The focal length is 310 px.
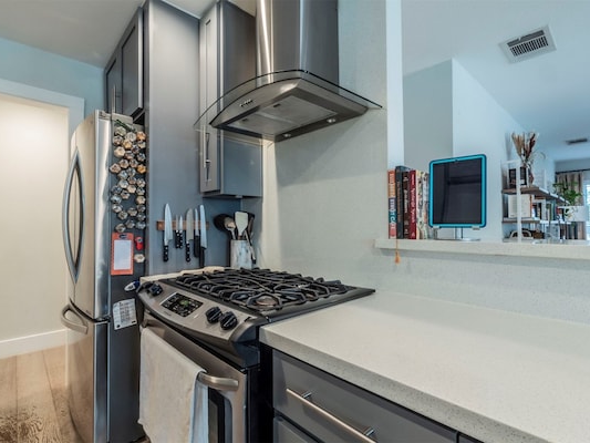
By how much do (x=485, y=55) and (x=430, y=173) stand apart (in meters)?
2.04

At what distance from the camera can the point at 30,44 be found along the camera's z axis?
215 centimetres

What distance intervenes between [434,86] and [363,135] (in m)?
1.79

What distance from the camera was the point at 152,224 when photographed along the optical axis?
1.64 m

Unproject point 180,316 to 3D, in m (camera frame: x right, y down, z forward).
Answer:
(-0.40, 0.33, 1.05)

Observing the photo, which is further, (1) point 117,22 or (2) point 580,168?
(2) point 580,168

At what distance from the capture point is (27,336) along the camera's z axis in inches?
107

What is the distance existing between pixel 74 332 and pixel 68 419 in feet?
1.72

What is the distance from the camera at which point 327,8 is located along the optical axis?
148 centimetres

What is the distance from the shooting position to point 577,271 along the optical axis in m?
0.94

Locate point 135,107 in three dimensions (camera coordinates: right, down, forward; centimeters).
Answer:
(-95, -67, 178)

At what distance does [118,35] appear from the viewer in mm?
2105

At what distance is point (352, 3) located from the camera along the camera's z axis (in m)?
1.50

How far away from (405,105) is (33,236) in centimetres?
371

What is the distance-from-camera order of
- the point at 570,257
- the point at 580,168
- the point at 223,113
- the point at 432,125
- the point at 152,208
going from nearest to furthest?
the point at 570,257, the point at 223,113, the point at 152,208, the point at 432,125, the point at 580,168

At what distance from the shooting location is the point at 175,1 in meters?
1.77

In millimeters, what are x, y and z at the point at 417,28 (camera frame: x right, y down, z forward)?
(837, -1331, 2212)

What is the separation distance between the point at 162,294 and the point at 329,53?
1331 millimetres

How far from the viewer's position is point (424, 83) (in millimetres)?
2818

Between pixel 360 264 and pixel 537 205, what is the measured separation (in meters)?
3.95

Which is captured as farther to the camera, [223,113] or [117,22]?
[117,22]

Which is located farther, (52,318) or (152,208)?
(52,318)

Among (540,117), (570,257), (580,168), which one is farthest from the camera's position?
(580,168)
